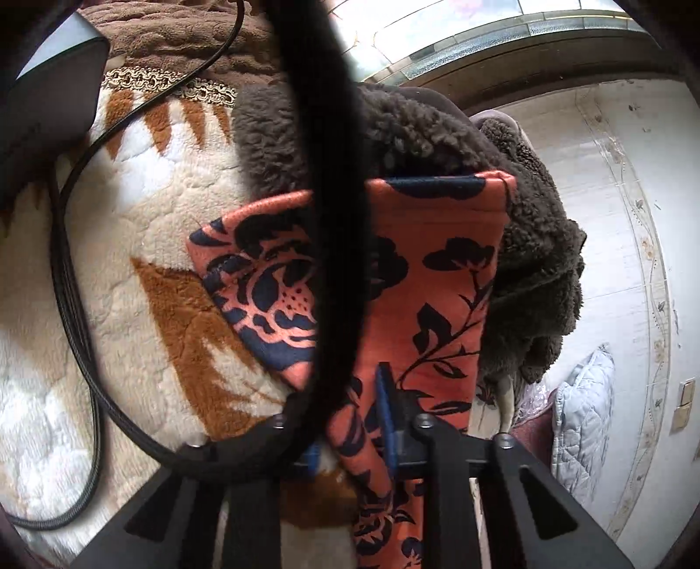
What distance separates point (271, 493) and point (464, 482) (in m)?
0.046

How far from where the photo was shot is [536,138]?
55.3 centimetres

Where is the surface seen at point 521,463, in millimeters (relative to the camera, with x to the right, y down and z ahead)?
(47, 45, 52)

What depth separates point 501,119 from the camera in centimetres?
24.8

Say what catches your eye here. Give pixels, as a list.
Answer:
- dark brown fleece (533, 244)
- blurred black cable (323, 174)
- orange floral garment (429, 280)

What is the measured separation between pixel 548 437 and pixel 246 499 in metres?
0.627

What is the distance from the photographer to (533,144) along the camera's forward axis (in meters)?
0.564

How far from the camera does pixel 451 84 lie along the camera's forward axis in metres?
0.504

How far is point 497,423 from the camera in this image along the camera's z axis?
1.052 feet

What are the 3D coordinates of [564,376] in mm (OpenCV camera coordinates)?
(515, 182, 466)

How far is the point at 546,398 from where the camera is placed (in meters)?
0.459

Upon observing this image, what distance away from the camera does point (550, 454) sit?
0.383 metres

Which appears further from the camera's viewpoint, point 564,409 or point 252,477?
point 564,409

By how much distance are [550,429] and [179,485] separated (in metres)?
0.640

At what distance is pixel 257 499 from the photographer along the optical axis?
0.150 feet

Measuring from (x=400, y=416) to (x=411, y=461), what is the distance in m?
0.020

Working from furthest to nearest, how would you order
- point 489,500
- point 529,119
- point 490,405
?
point 529,119, point 490,405, point 489,500

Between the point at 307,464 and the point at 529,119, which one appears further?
the point at 529,119
